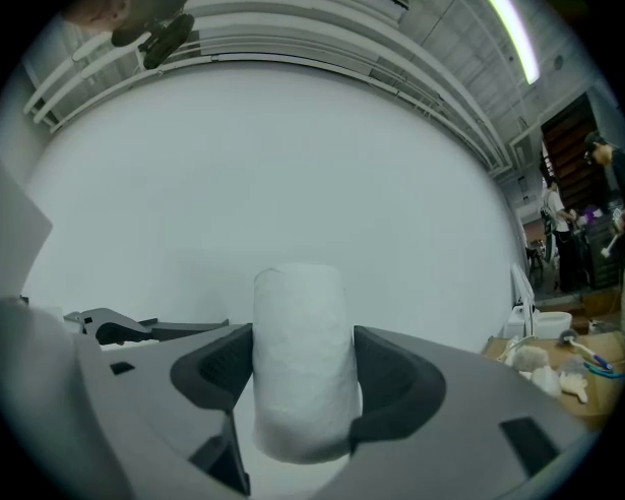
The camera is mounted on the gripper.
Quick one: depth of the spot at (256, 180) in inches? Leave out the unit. 15.0
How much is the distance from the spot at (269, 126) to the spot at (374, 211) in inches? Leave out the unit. 18.7
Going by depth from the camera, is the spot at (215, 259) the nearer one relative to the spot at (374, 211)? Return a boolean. True
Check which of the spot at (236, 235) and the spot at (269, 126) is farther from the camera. spot at (269, 126)
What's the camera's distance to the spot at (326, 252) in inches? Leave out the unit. 15.1
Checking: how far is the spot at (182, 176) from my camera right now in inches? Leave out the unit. 12.8
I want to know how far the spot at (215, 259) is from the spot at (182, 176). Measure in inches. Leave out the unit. 10.7
